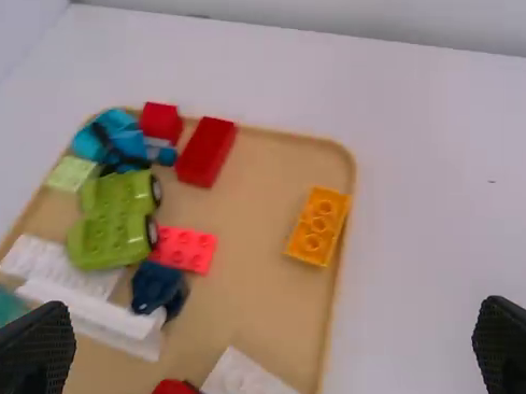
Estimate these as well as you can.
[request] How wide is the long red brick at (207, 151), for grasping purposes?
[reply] Roughly 3.6 centimeters.
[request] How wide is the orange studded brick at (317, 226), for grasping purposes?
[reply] Roughly 3.5 centimeters.
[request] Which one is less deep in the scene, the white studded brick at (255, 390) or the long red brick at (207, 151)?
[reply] The white studded brick.
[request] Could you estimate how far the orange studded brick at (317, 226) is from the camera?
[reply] Roughly 32.4 centimeters.
